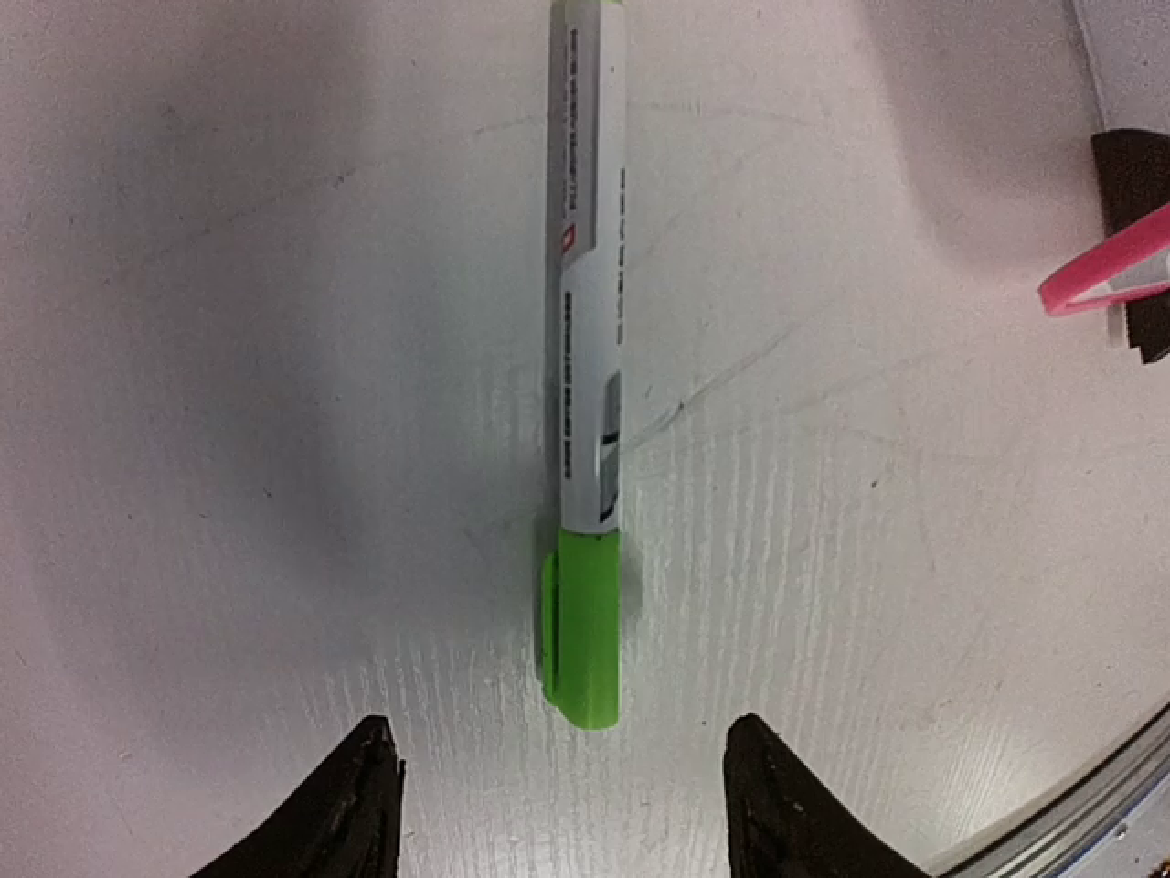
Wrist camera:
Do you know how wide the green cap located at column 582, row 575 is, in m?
0.014

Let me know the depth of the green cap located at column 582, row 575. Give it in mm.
109

